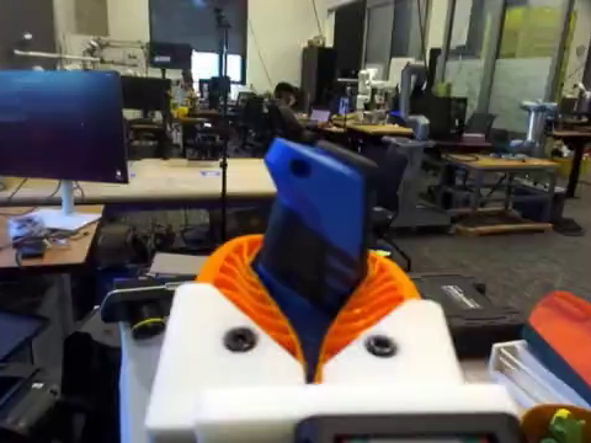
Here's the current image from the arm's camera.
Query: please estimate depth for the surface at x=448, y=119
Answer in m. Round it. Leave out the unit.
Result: 4.08
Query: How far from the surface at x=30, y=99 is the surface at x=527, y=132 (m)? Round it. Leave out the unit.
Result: 4.12
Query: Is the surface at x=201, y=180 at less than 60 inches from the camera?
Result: No
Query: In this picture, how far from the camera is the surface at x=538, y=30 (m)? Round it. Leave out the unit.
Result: 4.96
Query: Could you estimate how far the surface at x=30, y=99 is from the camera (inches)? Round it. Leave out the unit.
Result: 60
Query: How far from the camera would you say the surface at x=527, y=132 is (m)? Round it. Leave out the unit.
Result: 4.21
